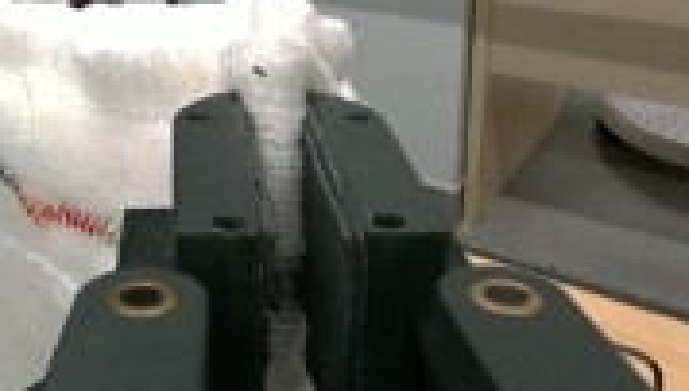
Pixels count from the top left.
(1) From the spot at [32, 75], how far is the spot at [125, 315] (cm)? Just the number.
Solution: 9.9
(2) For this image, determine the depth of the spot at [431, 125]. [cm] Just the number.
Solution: 164.8
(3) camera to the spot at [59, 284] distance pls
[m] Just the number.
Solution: 0.146
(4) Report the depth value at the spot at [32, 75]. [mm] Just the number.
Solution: 151
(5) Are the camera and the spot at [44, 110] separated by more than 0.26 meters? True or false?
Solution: False.
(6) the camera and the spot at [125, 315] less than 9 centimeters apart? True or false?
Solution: True.
